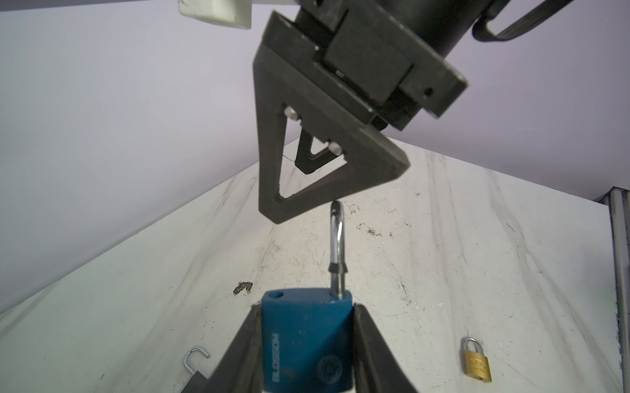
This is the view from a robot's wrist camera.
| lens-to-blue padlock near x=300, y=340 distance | 3.4 inches. |
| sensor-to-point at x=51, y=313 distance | 14.1 inches. |
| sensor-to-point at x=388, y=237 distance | 16.7 inches. |
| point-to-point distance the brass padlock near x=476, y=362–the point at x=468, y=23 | 13.4 inches. |
